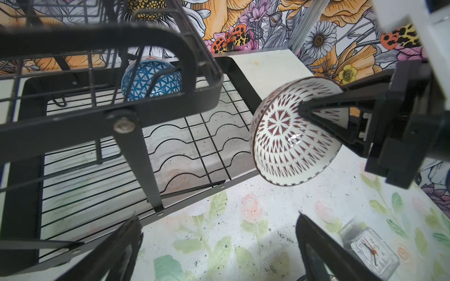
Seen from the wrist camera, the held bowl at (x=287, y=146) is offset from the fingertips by ten centimetres to the right.
